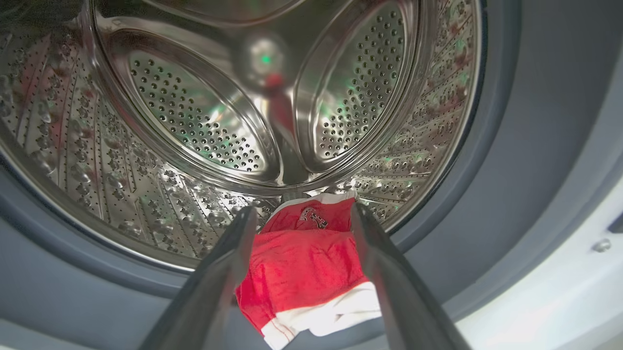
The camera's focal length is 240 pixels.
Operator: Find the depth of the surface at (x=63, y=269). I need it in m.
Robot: 0.166
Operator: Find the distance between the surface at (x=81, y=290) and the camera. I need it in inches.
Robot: 6.5
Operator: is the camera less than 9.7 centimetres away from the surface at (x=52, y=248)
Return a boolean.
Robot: false
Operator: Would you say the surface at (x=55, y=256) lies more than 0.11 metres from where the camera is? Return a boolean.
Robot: true
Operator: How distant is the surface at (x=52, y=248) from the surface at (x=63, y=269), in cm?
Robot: 1.8
